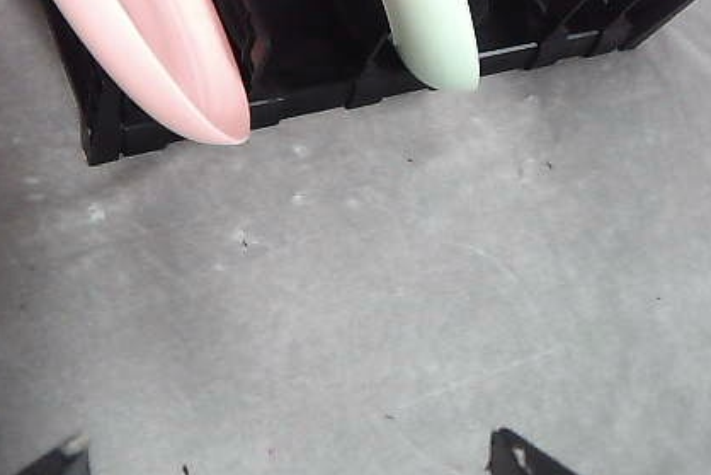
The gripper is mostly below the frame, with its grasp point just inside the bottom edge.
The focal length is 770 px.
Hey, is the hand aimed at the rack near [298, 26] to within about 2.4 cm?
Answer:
No.
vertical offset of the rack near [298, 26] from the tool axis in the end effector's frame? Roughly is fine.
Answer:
The TCP, moving up or down in the gripper's frame to center on the rack near [298, 26], needs to go 2 in up.
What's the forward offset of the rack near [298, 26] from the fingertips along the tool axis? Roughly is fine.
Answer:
In the pointing direction, the distance still to close between the jaws and the rack near [298, 26] is 15 in.
